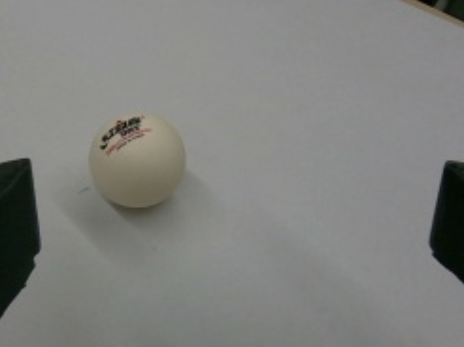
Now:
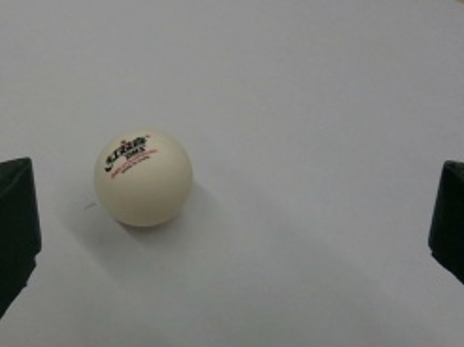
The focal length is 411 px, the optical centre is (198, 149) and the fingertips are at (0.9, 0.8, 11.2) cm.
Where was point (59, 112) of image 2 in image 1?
[57, 105]
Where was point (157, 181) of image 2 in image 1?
[150, 164]
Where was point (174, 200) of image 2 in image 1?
[166, 183]
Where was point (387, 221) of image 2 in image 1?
[379, 215]
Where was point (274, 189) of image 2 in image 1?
[265, 180]
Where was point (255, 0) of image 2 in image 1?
[249, 13]
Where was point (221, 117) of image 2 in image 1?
[214, 114]
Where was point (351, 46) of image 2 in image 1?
[343, 55]
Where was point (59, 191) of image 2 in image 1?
[55, 175]
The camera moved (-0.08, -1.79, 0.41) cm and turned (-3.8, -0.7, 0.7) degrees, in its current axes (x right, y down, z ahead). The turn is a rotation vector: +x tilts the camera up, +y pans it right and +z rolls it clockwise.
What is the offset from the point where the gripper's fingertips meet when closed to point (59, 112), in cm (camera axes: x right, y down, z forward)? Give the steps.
Same point in image 1: (57, 105)
Lens distortion: small
Corrected for the turn = (57, 105) rotated by (3.8, 0.7, -0.7) degrees = (61, 79)
Shift in y = 79 − 112 = -33 px
Pixels from centre = 79 − 149 = -70 px
Depth = (focal length × move down − pixels from centre × move ahead) ÷ shift = (411 × (-1.79) − (-70) × 0.41) ÷ (-33) = (-735.69 − (-28.7)) ÷ (-33) = -706.99 ÷ (-33) = 21.4 cm
Right of the camera = (x − centre x) × depth ÷ focal length = (59 − 198) × 21.4 ÷ 411 = -7.2 cm
Down from the camera = (y − centre y) × depth ÷ focal length = (112 − 149) × 21.4 ÷ 411 = -1.9 cm
From the fingertips = (right, down, depth) − fingertips = (-7.2, -1.9, 21.4) − (0.9, 0.8, 11.2) = (-8.1, -2.7, 10.2) cm
Between the fingers? no
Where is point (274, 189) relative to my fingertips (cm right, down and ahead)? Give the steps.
Same point in image 1: (265, 180)
Lens distortion: small
Corrected for the turn = (265, 180) rotated by (3.8, 0.7, -0.7) degrees = (270, 152)
Shift in y = 152 − 189 = -37 px
Pixels from centre = 152 − 149 = 3 px
Depth = (focal length × move down − pixels from centre × move ahead) ÷ shift = (411 × (-1.79) − 3 × 0.41) ÷ (-37) = (-735.69 − 1.23) ÷ (-37) = -736.92 ÷ (-37) = 19.9 cm
Right of the camera = (x − centre x) × depth ÷ focal length = (274 − 198) × 19.9 ÷ 411 = 3.7 cm
Down from the camera = (y − centre y) × depth ÷ focal length = (189 − 149) × 19.9 ÷ 411 = 1.9 cm
From the fingertips = (right, down, depth) − fingertips = (3.7, 1.9, 19.9) − (0.9, 0.8, 11.2) = (2.8, 1.1, 8.7) cm
Between the fingers? no
